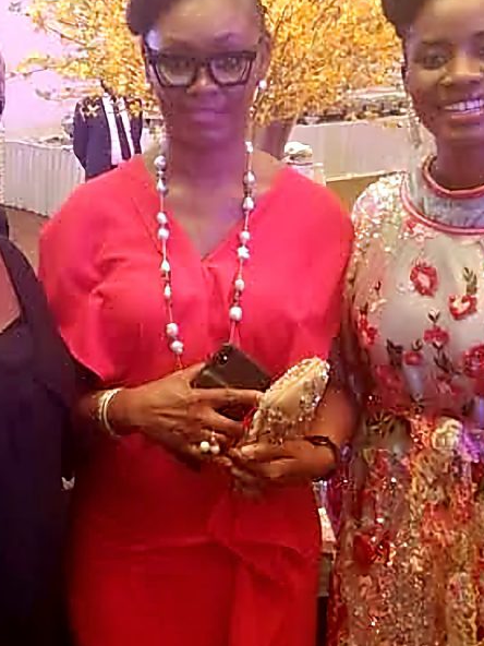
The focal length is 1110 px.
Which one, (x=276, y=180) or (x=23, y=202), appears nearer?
(x=276, y=180)

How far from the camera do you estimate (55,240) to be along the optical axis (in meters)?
1.37

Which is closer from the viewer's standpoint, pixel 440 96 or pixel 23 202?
pixel 440 96

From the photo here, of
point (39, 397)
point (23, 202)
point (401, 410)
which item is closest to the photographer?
point (39, 397)

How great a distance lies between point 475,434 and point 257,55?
526mm

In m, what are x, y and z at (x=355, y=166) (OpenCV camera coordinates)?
(0.47, -0.65, 4.61)

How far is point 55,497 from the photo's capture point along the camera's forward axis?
1231 mm

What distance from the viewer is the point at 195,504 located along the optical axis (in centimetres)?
135

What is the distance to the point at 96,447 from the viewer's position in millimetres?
1358

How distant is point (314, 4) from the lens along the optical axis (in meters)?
1.75

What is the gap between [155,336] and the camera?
1.31 m

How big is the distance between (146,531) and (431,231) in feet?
1.65

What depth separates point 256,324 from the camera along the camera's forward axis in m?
1.33

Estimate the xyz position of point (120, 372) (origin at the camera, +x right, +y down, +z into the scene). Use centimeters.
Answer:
(-15, 6, 134)

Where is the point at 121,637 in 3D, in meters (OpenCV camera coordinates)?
(-0.15, 0.38, 1.35)

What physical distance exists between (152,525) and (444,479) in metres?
0.36

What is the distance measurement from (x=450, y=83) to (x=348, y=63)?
56 cm

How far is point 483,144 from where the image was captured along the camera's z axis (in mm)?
1318

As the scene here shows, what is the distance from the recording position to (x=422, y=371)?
1351 millimetres

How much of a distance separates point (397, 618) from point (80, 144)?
1.37 m

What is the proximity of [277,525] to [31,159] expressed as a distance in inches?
105

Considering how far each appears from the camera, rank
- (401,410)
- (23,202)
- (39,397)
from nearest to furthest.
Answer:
1. (39,397)
2. (401,410)
3. (23,202)

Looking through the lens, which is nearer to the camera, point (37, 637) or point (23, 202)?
point (37, 637)
